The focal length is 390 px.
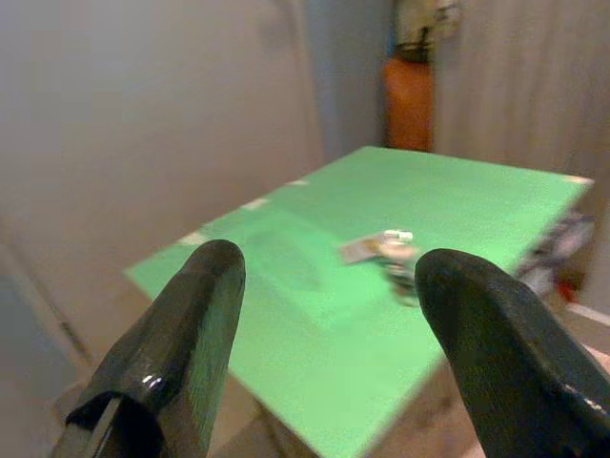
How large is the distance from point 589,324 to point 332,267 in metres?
0.804

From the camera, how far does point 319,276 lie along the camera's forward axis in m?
0.496

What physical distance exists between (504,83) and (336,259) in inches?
30.60

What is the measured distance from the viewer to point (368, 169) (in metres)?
0.829

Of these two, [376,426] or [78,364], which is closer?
[376,426]

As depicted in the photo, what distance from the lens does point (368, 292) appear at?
45.6 centimetres

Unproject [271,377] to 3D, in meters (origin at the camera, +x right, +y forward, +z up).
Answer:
(-0.032, 0.375, -0.138)

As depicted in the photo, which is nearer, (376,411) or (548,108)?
(376,411)

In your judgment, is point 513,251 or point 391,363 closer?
point 391,363

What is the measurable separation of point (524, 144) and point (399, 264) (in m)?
0.758

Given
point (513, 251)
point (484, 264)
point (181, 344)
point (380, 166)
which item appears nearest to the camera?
point (181, 344)

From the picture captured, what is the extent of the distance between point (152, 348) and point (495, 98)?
1.152 metres

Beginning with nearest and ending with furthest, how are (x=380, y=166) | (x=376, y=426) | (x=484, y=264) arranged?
(x=484, y=264)
(x=376, y=426)
(x=380, y=166)

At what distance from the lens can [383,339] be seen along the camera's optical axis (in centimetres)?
39.3

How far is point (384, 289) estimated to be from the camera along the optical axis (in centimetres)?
45.4

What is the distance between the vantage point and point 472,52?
100.0 centimetres

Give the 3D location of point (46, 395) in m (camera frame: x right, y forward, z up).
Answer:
(-0.614, 0.929, -0.384)

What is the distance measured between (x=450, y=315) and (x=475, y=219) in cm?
52.0

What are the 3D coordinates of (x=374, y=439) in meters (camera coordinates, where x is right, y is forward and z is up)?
(0.056, 0.307, -0.162)

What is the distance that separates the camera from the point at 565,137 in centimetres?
93.9

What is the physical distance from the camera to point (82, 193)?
0.858 meters

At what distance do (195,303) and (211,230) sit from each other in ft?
2.013

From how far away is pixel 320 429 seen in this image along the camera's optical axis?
32.1 cm
